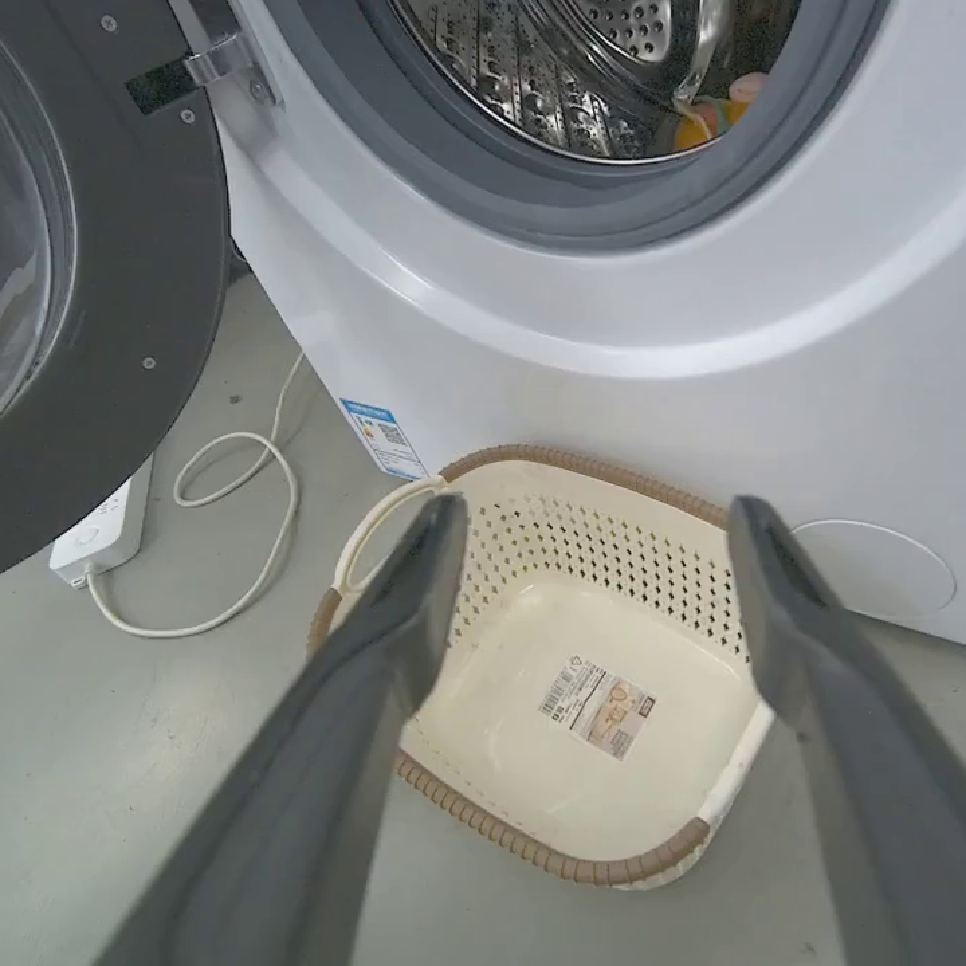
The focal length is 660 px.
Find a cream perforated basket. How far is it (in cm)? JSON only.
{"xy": [584, 735], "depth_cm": 50.7}
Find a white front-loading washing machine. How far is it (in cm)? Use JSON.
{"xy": [833, 286], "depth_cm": 32.6}
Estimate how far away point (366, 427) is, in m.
0.657
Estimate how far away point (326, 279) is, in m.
0.500
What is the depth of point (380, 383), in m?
0.581
